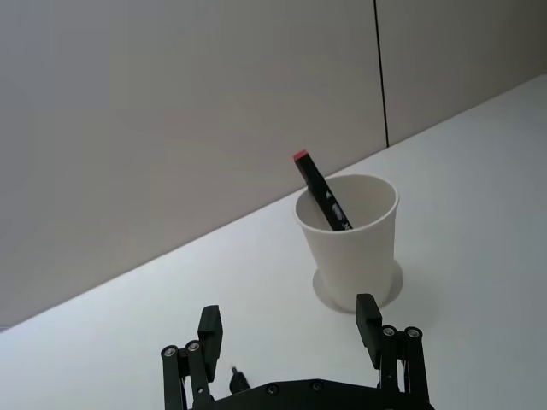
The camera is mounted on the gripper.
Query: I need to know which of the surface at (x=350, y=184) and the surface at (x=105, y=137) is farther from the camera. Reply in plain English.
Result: I think the surface at (x=105, y=137).
